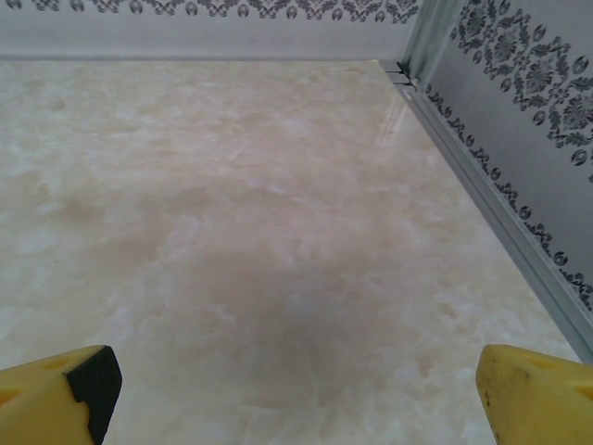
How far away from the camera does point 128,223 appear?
27.3 centimetres

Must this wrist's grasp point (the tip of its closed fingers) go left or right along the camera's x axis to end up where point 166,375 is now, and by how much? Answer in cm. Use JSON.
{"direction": "left", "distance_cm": 7.7}

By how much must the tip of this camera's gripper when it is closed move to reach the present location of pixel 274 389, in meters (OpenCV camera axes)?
(-0.014, 0.061, 0.121)

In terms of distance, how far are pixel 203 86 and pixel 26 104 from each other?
0.550 ft

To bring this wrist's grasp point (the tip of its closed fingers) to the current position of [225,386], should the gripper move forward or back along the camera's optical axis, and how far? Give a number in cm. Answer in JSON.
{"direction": "forward", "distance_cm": 11.9}

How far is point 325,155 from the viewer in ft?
1.154

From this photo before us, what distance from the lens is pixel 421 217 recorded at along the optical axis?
12.48 inches

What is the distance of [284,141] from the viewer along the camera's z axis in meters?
0.357

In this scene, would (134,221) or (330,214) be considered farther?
(330,214)

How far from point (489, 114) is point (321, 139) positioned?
215 millimetres

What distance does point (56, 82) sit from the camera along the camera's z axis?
1.208 feet

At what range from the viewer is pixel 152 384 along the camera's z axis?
0.682 ft

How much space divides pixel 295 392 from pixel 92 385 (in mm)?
153

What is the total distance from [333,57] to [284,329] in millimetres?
402

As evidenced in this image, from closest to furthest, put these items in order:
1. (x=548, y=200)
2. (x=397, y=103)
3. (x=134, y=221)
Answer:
(x=134, y=221) < (x=548, y=200) < (x=397, y=103)

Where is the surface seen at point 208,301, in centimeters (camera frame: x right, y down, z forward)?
(-5.9, 5.0, 24.3)

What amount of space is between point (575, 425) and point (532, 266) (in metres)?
0.301

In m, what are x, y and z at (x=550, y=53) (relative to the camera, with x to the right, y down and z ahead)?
(0.243, -0.166, 0.345)

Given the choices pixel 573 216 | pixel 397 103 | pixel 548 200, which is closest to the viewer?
pixel 573 216

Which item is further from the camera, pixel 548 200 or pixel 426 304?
pixel 548 200

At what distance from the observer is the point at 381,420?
0.211m

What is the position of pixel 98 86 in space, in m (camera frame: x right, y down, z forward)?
(-0.204, -0.144, 0.372)

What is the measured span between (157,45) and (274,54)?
147mm

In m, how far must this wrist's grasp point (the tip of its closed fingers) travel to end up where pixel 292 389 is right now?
0.137

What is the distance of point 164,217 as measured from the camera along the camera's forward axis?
28.2 cm

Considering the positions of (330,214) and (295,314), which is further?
(330,214)

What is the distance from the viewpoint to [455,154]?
1.342 feet
